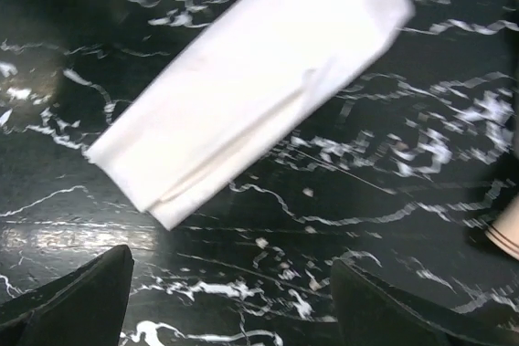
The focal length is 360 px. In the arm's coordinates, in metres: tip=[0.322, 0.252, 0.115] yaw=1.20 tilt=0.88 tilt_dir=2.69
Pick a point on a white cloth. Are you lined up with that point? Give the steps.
White cloth: at (276, 57)
Spot straight below the gripper: (216, 250)
Offset right in the picture ≈ 0.043 m
Offset up in the picture ≈ 0.134 m
Picture right, in the arm's axes = (cos(yaw), sin(yaw)) = (cos(1.20), sin(1.20)) = (0.362, 0.932)
Picture up, in the arm's axes = (-sin(yaw), cos(yaw)) = (-0.932, 0.362)
Move = offset right × picture right + offset up × picture up = 0.043 × (0.362, 0.932) + 0.134 × (-0.932, 0.362) = (-0.109, 0.089) m
Target = tip + move = (0.322, 0.252) + (-0.109, 0.089) = (0.213, 0.341) m
Length of the move = √((-0.109)² + 0.089²) = 0.141 m
Lined up (within 0.02 m)? 0.141 ≥ 0.02, so no
